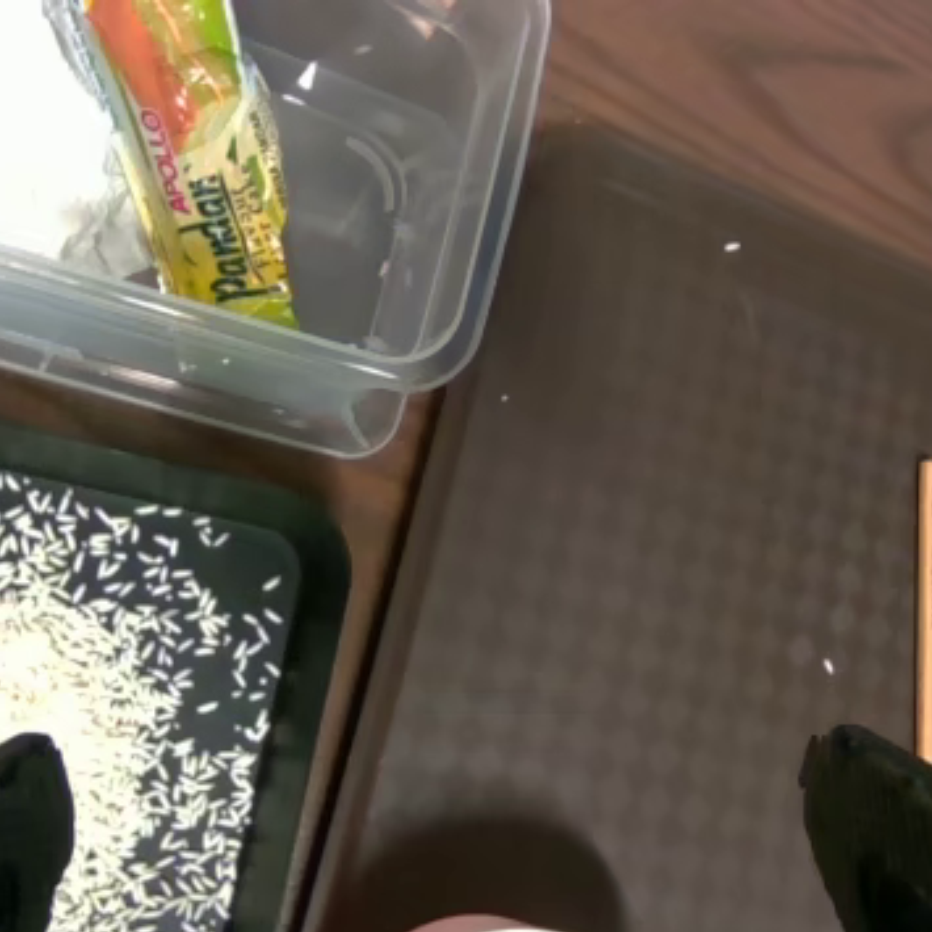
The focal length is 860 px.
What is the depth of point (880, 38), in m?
0.41
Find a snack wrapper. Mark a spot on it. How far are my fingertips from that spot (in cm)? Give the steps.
Where the fingertips would meet: at (424, 776), depth ≈ 9.5 cm
Snack wrapper: at (190, 93), depth ≈ 26.4 cm
Forward = object depth - fingertip depth = 26.4 - 9.5 = 16.9 cm
Right of the fingertips ≈ -7.5 cm
Down from the fingertips ≈ -15.2 cm
Straight-line distance = sqrt(forward^2 + right^2 + down^2) = sqrt(16.9^2 + (-7.5)^2 + (-15.2)^2) = 23.9 cm
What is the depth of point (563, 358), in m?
0.34
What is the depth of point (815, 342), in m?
0.37
